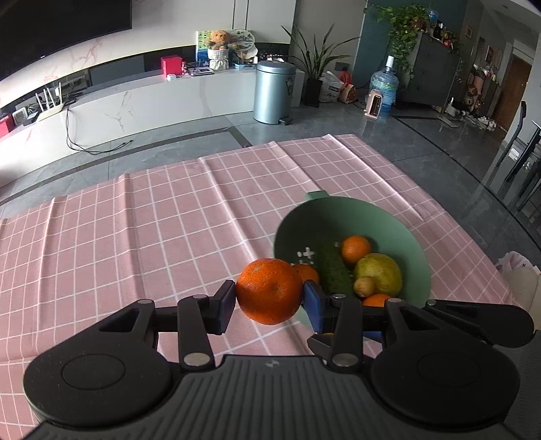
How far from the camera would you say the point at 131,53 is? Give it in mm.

1164 millimeters

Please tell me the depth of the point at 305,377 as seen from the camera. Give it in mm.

55 millimeters

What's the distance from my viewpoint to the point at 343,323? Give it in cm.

7.9 centimeters

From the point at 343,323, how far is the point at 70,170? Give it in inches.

62.9 inches

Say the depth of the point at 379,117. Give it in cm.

197.0 centimeters

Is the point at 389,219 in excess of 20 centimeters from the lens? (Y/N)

Y

